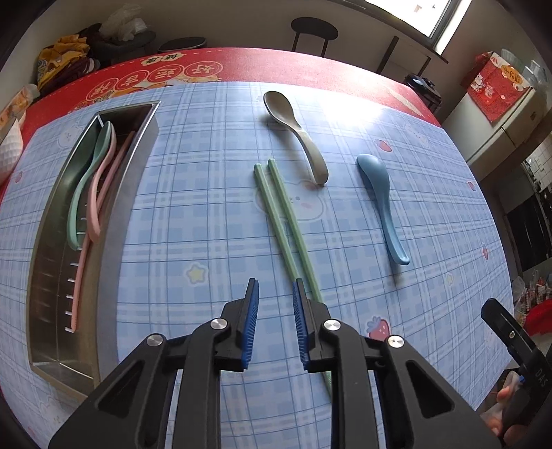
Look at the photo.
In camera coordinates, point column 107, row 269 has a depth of 11.6 cm.
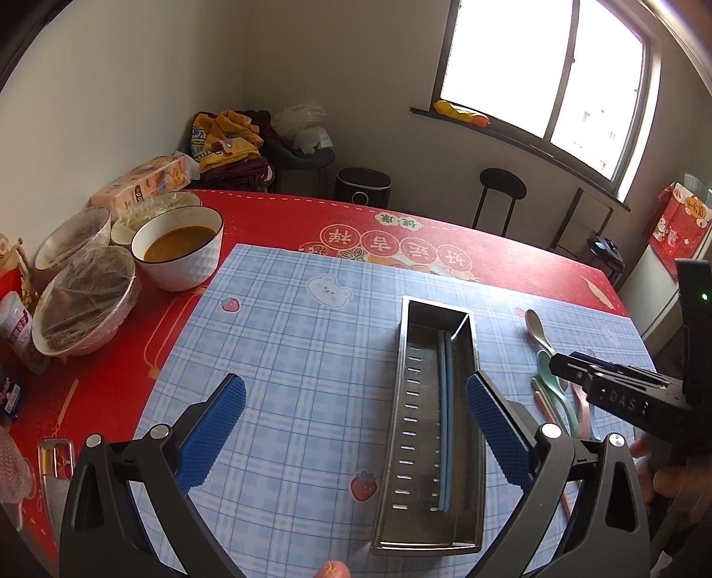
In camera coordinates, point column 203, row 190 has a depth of 56.6 cm.
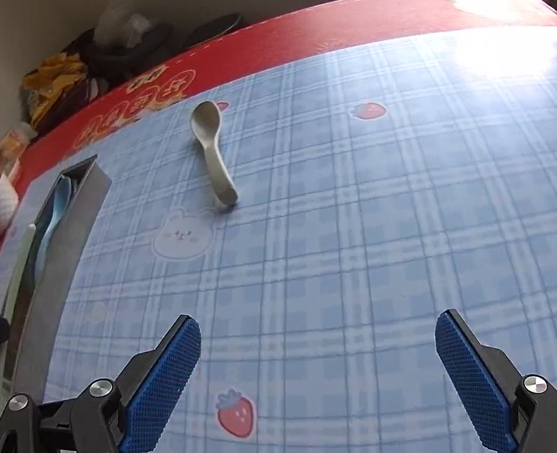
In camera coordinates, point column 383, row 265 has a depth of 18.4 cm.
